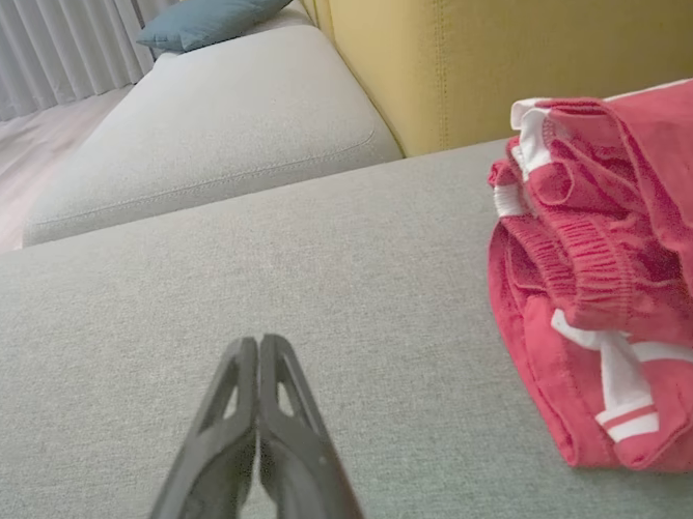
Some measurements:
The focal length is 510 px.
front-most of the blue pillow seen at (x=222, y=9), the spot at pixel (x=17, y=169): blue pillow seen at (x=222, y=9)
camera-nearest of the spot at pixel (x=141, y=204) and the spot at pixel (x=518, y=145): spot at pixel (x=518, y=145)
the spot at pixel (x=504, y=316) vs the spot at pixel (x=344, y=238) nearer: spot at pixel (x=504, y=316)
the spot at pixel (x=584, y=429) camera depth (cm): 21.4
